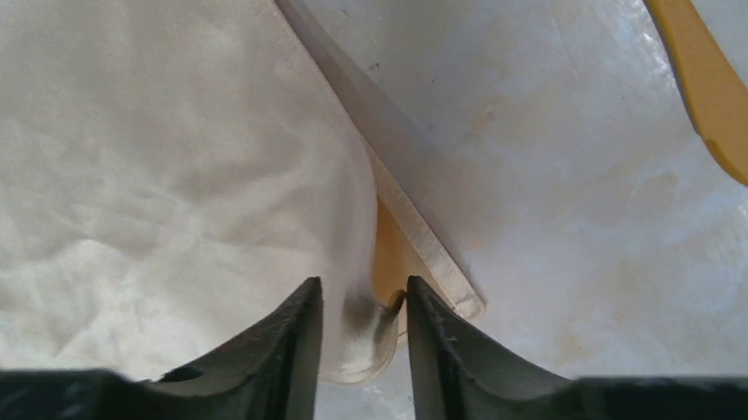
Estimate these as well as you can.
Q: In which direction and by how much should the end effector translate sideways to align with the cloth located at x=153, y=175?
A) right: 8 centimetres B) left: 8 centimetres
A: B
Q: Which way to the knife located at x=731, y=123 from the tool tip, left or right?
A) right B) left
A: A
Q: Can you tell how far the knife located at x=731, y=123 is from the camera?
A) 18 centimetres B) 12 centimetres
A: B
